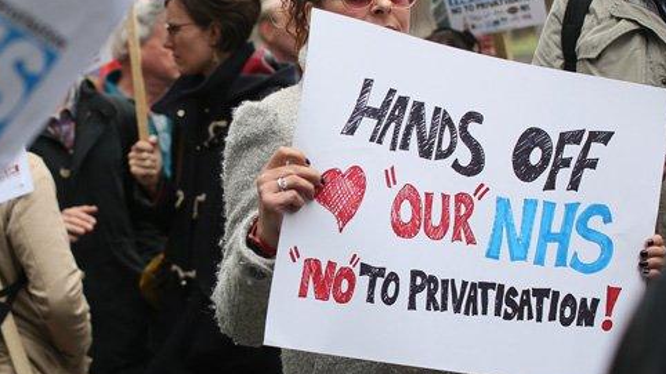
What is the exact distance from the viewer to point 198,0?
6477 mm

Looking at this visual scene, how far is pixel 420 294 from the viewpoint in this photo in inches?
136

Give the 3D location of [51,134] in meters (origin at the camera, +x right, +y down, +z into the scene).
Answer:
(-1.22, -0.23, 7.20)

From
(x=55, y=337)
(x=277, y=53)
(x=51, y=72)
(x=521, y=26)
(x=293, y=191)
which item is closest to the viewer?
(x=51, y=72)

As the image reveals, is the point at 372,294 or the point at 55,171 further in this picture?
the point at 55,171

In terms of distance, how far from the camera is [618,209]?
364 cm

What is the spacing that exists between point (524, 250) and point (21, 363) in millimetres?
2194

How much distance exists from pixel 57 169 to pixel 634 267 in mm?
4009

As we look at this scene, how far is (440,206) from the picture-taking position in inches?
137

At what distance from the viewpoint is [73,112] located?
7.38m

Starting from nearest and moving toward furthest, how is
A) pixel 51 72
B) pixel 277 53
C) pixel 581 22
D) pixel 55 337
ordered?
1. pixel 51 72
2. pixel 581 22
3. pixel 55 337
4. pixel 277 53

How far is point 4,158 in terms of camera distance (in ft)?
6.96

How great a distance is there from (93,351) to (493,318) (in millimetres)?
3912

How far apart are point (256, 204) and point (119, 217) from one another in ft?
11.7

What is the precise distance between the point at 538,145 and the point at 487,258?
285 millimetres

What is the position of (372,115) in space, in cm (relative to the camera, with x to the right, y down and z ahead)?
(8, -15, 346)

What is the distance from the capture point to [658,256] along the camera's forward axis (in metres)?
3.62

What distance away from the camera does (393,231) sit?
345 cm

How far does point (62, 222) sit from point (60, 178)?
182 centimetres

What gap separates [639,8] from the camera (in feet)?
14.0

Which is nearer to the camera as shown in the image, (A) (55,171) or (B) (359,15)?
(B) (359,15)

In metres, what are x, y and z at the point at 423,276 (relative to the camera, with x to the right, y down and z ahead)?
(0.19, 0.19, 3.46)

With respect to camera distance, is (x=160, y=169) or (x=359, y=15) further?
(x=160, y=169)
